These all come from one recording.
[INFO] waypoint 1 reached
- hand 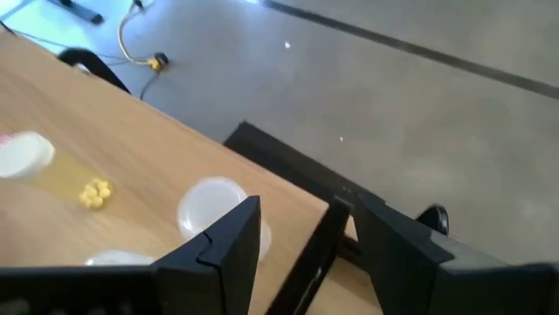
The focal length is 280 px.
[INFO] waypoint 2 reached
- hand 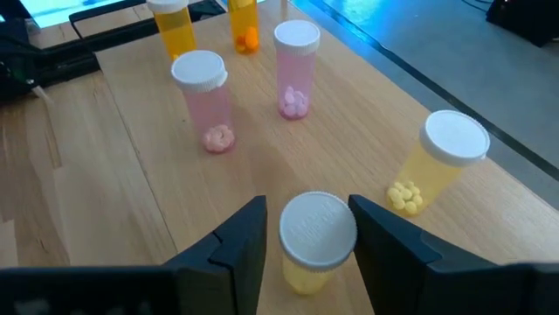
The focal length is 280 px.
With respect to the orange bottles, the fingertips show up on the right side of the frame.
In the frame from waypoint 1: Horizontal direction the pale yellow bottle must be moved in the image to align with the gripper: right.
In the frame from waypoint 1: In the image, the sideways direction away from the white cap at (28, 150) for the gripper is right.
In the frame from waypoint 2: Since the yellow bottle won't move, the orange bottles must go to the right in the image to meet it.
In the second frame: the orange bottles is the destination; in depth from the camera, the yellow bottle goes farther
